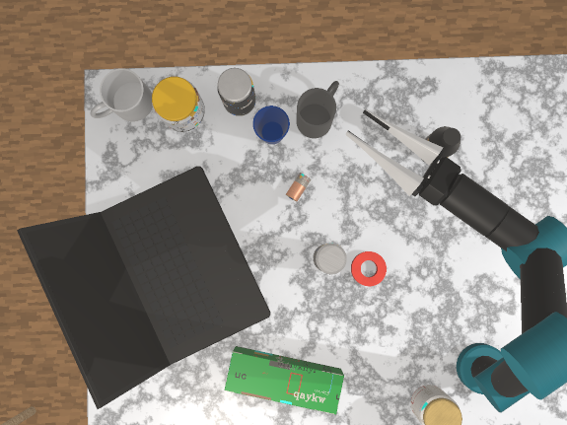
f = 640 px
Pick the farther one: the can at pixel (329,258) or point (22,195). Point (22,195)
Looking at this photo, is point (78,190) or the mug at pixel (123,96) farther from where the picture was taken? Point (78,190)
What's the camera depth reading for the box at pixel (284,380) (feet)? 3.7 ft
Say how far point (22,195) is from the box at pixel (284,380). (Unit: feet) 4.7 ft
